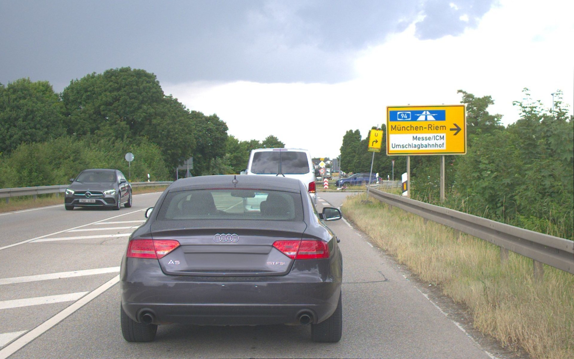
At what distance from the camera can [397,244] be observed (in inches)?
706

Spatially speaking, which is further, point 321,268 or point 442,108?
point 442,108

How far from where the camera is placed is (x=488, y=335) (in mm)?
8940

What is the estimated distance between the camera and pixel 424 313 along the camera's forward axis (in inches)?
409

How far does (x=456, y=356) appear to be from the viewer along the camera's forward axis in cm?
810

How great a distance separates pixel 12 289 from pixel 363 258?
20.8 feet

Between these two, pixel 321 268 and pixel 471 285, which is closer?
pixel 321 268

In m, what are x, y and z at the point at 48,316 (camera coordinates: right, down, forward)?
(-2.34, 1.38, 10.11)

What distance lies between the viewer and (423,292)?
12.1 metres

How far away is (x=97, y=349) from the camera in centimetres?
855

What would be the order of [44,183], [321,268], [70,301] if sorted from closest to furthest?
[321,268] → [70,301] → [44,183]

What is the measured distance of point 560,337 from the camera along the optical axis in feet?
26.2

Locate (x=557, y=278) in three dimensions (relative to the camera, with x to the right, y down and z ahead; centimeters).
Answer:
(270, 101, 1016)

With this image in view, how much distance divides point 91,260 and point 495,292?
769 cm

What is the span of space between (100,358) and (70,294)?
4.12 m

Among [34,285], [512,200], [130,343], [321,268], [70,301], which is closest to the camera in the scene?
[321,268]

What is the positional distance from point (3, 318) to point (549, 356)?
17.4 feet

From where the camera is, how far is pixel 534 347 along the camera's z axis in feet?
25.6

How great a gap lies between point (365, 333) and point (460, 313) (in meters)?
1.60

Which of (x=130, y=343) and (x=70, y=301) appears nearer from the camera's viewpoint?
(x=130, y=343)

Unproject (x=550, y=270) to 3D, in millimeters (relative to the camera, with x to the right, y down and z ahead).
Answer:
(2871, 1022, 11086)

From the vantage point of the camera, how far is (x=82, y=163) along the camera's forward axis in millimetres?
55501

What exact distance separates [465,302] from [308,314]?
3.65 meters
